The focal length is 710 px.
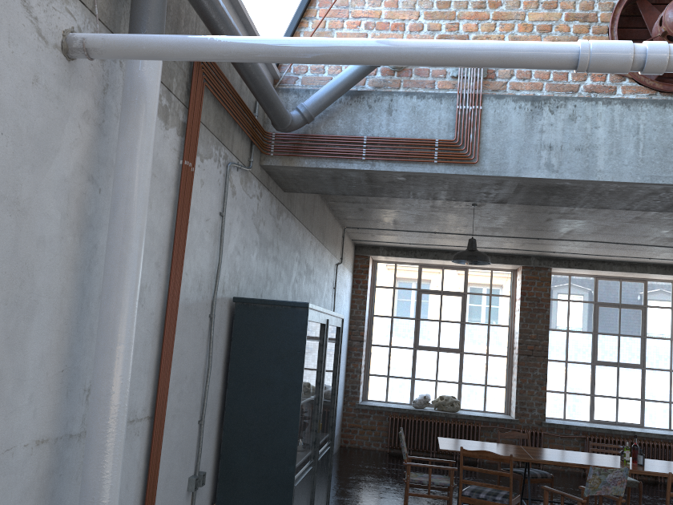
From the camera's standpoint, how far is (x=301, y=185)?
656 cm

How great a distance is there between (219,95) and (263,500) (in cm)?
279

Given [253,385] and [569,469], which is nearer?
[253,385]

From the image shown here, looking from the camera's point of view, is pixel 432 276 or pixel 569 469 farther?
pixel 432 276

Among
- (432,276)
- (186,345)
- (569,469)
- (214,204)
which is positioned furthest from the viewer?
(432,276)

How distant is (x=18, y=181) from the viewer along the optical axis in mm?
2438

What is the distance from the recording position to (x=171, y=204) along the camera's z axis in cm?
392

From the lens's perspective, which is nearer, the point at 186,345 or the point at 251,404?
the point at 186,345

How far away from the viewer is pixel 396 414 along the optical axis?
13637 millimetres

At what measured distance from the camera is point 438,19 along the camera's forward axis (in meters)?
5.95

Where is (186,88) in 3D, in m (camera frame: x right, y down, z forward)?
(-0.86, -0.94, 4.03)

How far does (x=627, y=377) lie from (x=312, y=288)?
7.93m

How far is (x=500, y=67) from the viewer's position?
8.24 feet

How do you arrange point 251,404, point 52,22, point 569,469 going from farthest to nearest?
point 569,469 → point 251,404 → point 52,22

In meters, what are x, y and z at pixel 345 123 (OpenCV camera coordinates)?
(0.07, -1.06, 5.82)

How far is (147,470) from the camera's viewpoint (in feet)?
12.6

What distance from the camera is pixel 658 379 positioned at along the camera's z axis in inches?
548

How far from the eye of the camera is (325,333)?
6209 mm

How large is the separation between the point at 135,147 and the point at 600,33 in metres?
4.36

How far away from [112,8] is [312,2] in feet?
10.9

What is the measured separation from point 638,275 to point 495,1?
30.5 ft

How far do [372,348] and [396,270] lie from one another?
167cm

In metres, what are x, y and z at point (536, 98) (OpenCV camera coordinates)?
(1.58, -1.22, 5.66)
